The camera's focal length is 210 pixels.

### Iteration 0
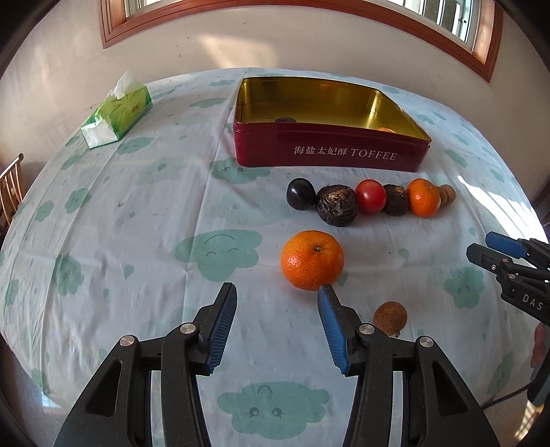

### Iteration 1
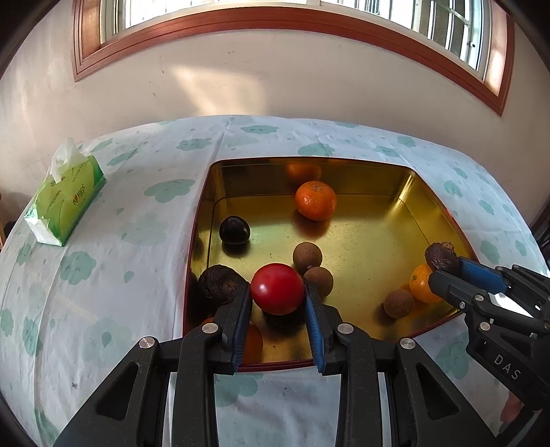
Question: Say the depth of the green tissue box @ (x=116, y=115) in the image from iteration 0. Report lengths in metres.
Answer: 0.236

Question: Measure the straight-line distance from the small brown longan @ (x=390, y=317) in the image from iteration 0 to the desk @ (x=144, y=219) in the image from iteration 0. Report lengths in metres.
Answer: 0.219

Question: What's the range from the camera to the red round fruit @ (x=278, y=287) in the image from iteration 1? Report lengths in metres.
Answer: 0.102

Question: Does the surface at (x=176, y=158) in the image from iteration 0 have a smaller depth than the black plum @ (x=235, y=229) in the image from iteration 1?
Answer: no

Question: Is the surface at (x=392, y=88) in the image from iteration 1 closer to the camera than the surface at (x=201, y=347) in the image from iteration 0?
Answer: no

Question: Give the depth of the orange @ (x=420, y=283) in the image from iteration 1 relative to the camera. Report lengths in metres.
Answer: 0.142

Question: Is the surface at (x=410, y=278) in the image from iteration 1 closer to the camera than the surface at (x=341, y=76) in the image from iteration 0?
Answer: yes

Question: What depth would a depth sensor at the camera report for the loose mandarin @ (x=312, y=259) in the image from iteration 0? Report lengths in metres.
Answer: 0.125

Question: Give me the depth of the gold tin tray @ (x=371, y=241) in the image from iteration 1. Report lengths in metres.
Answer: 0.199

